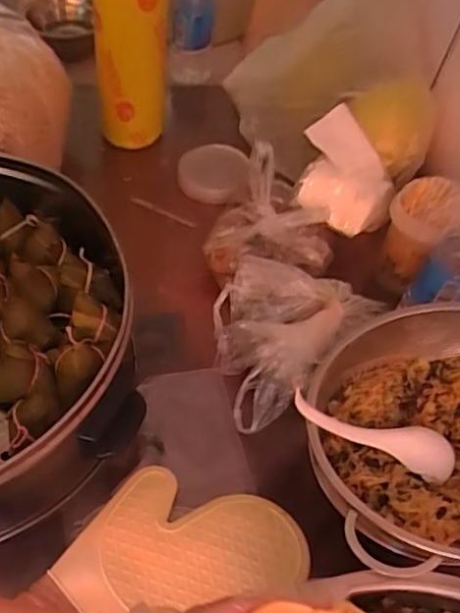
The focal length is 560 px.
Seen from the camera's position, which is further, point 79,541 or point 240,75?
point 240,75

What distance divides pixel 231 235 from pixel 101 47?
314 millimetres

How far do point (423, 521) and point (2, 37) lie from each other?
0.759m

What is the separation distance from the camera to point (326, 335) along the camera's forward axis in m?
0.597

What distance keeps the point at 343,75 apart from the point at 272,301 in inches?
14.74

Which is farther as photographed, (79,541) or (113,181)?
(113,181)

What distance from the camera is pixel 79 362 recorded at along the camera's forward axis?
0.556m

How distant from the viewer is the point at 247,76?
901mm

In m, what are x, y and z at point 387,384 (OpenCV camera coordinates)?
(0.148, 0.081, 0.572)

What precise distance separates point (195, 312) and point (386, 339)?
0.783ft

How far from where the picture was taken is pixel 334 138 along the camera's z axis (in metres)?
0.779

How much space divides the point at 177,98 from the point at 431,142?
1.337 ft

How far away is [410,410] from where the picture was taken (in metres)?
0.560

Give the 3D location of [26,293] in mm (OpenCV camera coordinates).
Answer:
(-220, -13, 608)

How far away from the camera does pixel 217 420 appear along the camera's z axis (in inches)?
24.25

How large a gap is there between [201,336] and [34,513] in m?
0.295

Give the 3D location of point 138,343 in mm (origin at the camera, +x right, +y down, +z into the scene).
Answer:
(-114, 48, 705)

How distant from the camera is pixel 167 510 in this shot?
0.501 metres

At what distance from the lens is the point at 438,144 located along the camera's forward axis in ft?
2.713

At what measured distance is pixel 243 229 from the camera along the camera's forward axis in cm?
73.9
